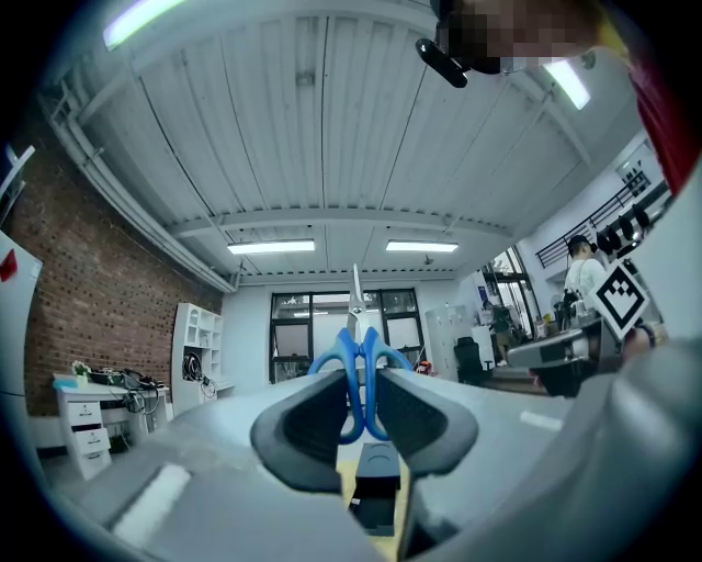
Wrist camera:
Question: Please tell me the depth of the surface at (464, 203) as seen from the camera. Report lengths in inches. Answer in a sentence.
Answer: Along the camera's viewing axis, the surface at (464, 203) is 75.3 inches out.

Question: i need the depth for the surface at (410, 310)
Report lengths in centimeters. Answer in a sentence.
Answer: The distance between the lens and the surface at (410, 310) is 387.5 centimeters.

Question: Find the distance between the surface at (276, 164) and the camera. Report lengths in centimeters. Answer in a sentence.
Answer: In this image, the depth of the surface at (276, 164) is roughly 129.7 centimeters.

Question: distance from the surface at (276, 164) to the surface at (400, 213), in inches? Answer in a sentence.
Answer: A string stretched from the surface at (276, 164) to the surface at (400, 213) would measure 61.2 inches.

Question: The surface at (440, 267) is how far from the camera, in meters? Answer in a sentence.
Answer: Relative to the camera, the surface at (440, 267) sits at a depth of 3.776 meters.

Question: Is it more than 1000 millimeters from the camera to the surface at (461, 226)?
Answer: yes

